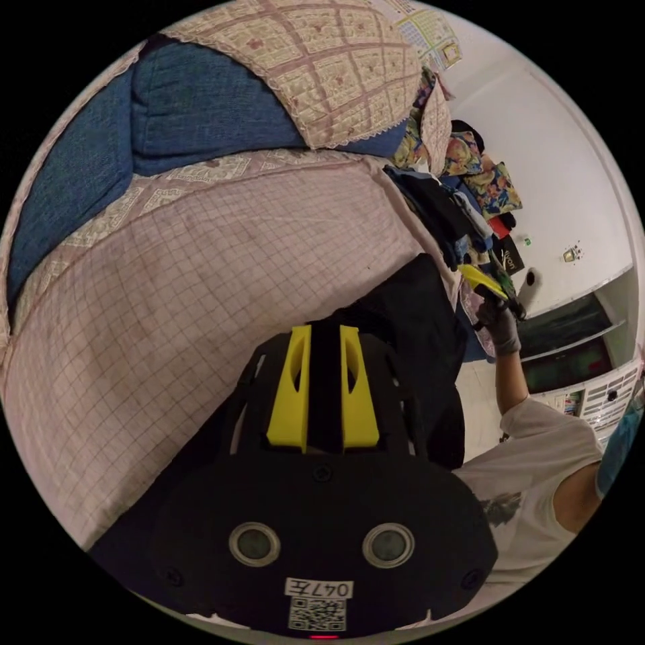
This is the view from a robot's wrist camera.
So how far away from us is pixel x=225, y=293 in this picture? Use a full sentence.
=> From the viewpoint of this photo, pixel x=225, y=293 is 25.7 centimetres away.
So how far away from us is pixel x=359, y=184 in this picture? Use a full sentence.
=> From the viewpoint of this photo, pixel x=359, y=184 is 54.4 centimetres away.
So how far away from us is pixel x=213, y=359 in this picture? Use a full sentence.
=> From the viewpoint of this photo, pixel x=213, y=359 is 22.9 centimetres away.
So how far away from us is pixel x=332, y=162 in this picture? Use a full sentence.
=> From the viewpoint of this photo, pixel x=332, y=162 is 51.2 centimetres away.
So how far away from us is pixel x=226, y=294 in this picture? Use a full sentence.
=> From the viewpoint of this photo, pixel x=226, y=294 is 25.8 centimetres away.
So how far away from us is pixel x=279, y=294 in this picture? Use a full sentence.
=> From the viewpoint of this photo, pixel x=279, y=294 is 30.2 centimetres away.
